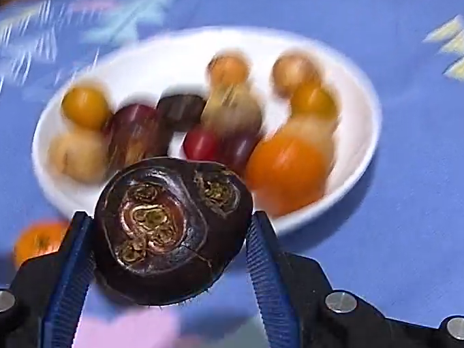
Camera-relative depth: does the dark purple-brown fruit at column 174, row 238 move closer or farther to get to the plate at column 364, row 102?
Farther
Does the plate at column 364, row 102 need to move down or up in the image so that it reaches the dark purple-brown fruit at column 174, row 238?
Down
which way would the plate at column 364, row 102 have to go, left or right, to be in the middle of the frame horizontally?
Left
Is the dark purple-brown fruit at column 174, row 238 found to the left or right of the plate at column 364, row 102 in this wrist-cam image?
Left
